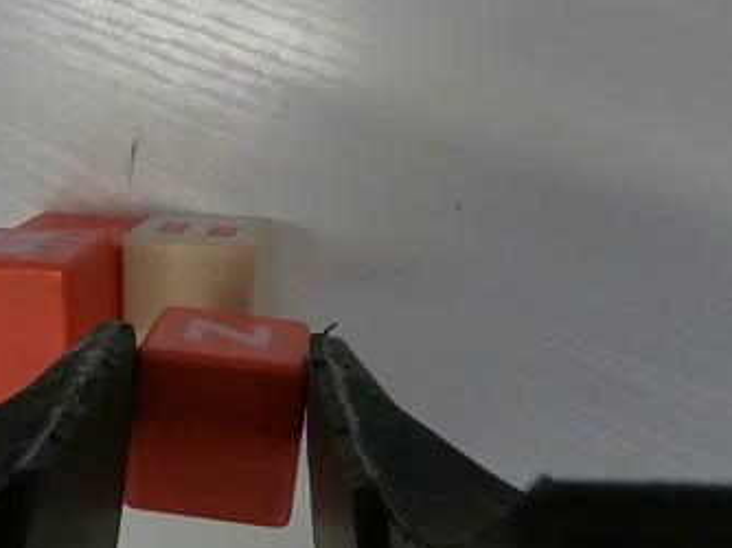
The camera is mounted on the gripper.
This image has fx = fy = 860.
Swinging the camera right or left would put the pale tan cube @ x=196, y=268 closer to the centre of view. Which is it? Left.
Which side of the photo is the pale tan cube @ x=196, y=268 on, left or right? Left.
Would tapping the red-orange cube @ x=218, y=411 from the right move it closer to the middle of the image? No.
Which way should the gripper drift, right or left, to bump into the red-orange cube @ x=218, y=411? Left.
